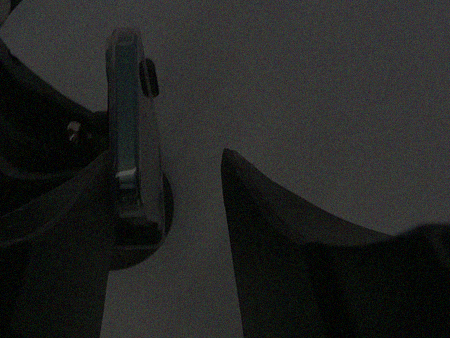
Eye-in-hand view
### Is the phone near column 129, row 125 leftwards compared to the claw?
yes

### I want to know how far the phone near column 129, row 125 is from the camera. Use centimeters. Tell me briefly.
It's 12.7 centimetres away.

